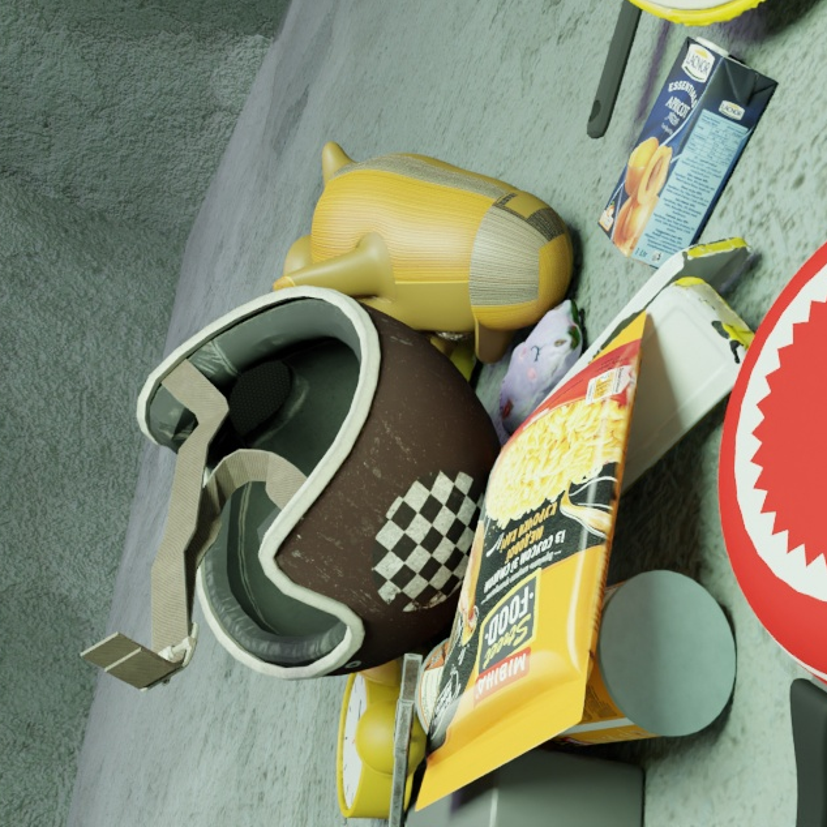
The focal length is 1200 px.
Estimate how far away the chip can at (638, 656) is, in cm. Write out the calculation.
Edges: (560, 738), (714, 598)
Physical size across the view ≈ 11.0 cm
Size in pixels = sqrt((714 - 560)^2 + (738 - 598)^2) = 208 px
Distance = focal length * physical size / size in pixels = 1200 * 11.0 / 208 = 63.5 cm
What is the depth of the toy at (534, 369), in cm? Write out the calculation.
Edges: (581, 317), (495, 419)
Physical size across the view ≈ 9.2 cm
Size in pixels = sqrt((581 - 495)^2 + (419 - 317)^2) = 133 px
Distance = focal length * physical size / size in pixels = 1200 * 9.2 / 133 = 83.0 cm
